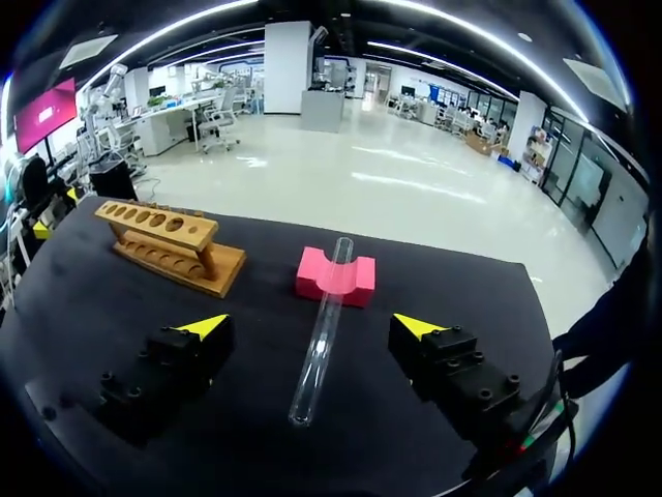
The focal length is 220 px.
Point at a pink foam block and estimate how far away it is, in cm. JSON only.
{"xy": [353, 282], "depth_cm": 21.8}
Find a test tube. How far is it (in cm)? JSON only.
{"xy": [302, 411], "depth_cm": 14.5}
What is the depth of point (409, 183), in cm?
230.8
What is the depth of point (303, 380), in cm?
16.7
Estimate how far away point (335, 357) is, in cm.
18.7
